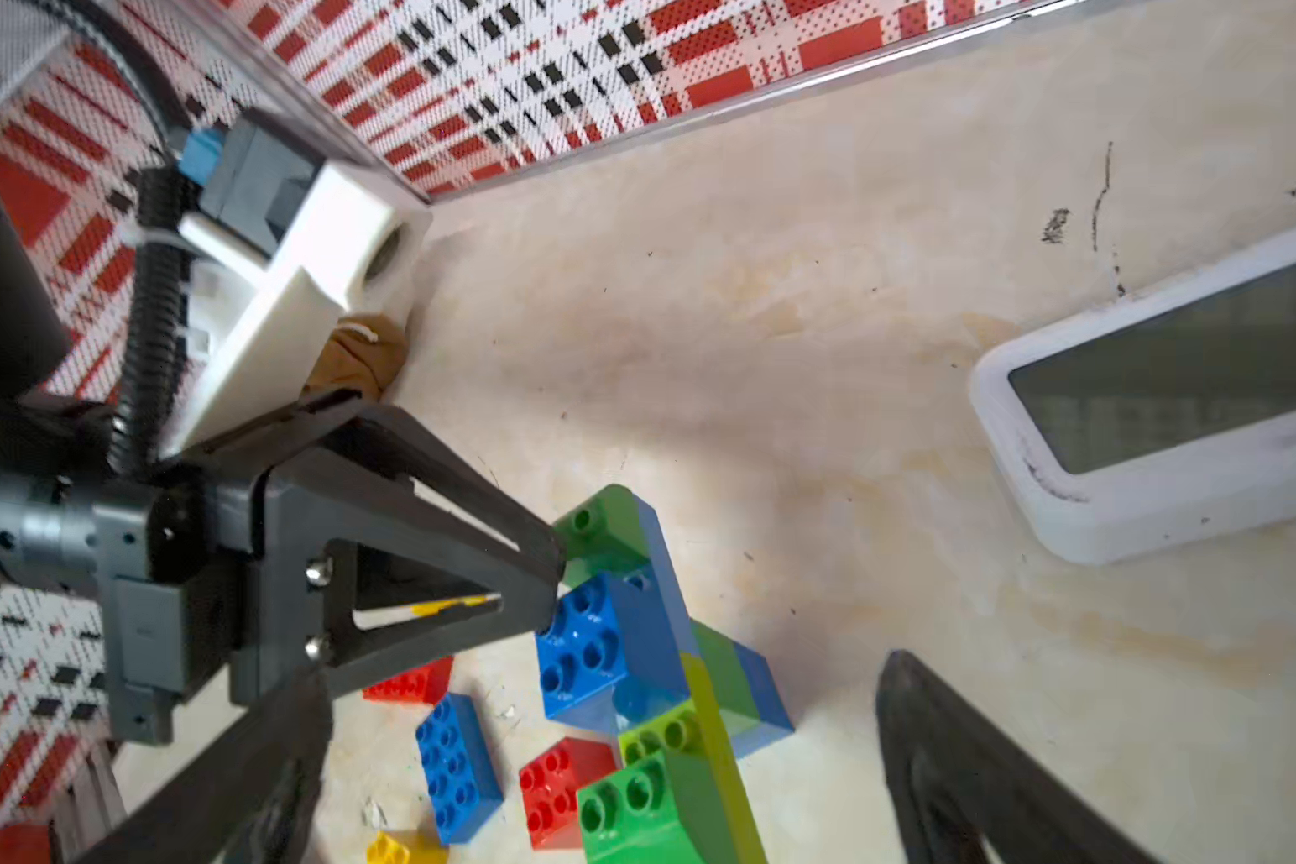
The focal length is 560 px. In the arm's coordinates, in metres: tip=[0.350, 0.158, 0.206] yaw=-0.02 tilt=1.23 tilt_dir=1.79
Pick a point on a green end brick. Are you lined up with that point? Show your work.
Green end brick: at (655, 829)
Spot straight below the gripper: (864, 806)
Gap right in the picture ~ -0.026 m
Gap up in the picture ~ -0.013 m
Picture right, in the arm's axes = (cos(yaw), sin(yaw)) = (cos(-0.02), sin(-0.02)) = (1.000, -0.020)
Picture up, in the arm's axes = (-sin(yaw), cos(yaw)) = (0.020, 1.000)
Move = gap right * picture right + gap up * picture up = -0.026 * (1.000, -0.020) + (-0.013) * (0.020, 1.000) = (-0.026, -0.012) m
Goal = tip + move = (0.350, 0.158) + (-0.026, -0.012) = (0.324, 0.146) m
Length of the move = sqrt((-0.026)**2 + (-0.012)**2) = 0.029 m
Lined up (within 0.02 m)? 0.029 >= 0.02, so no
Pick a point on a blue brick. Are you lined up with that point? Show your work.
Blue brick: at (453, 751)
Spot straight below the gripper: (864, 806)
Gap right in the picture ~ -0.216 m
Gap up in the picture ~ 0.030 m
Picture right, in the arm's axes = (cos(yaw), sin(yaw)) = (cos(-0.02), sin(-0.02)) = (1.000, -0.020)
Picture up, in the arm's axes = (-sin(yaw), cos(yaw)) = (0.020, 1.000)
Move = gap right * picture right + gap up * picture up = -0.216 * (1.000, -0.020) + 0.030 * (0.020, 1.000) = (-0.215, 0.034) m
Goal = tip + move = (0.350, 0.158) + (-0.215, 0.034) = (0.135, 0.192) m
Length of the move = sqrt((-0.215)**2 + 0.034**2) = 0.218 m
Lined up (within 0.02 m)? 0.218 >= 0.02, so no
